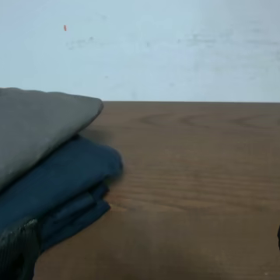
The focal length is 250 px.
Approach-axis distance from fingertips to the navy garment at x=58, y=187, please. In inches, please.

6.0 inches

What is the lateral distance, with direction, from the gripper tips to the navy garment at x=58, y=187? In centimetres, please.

11.1 centimetres to the left

